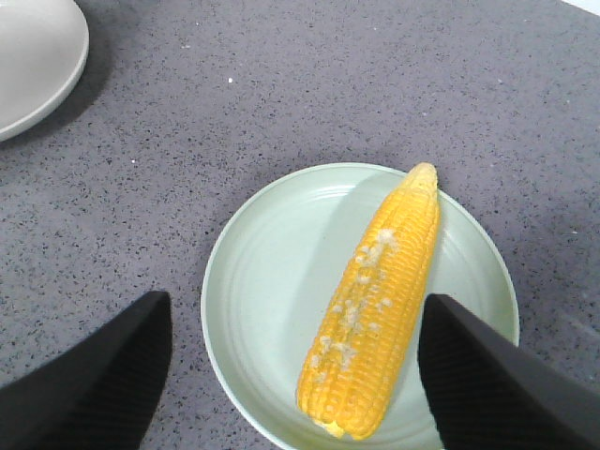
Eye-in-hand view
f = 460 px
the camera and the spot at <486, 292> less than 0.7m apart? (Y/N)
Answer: Y
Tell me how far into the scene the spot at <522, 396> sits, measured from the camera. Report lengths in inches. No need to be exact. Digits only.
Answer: 3
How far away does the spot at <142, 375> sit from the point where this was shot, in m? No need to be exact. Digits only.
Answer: 0.10
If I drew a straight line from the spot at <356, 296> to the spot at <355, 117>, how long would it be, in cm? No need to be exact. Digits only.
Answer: 19
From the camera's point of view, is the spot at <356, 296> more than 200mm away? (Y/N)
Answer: Y
